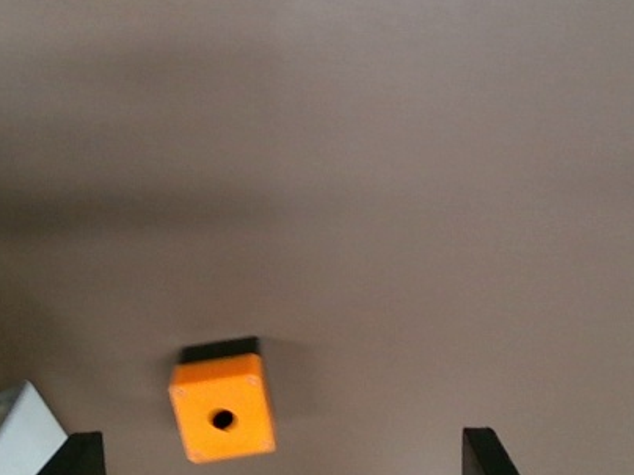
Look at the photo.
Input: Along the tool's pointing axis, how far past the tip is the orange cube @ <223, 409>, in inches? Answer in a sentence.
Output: Projected onto the approach axis, the distance from the fingertips to the orange cube @ <223, 409> comes to 13.1 inches.
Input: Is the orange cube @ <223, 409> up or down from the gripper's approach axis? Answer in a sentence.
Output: In the end effector's frame, pointing straight at the orange cube @ <223, 409> requires the gripper to move down.
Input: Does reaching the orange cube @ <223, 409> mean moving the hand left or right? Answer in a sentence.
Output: Relative to my fingers, the orange cube @ <223, 409> is on my left.
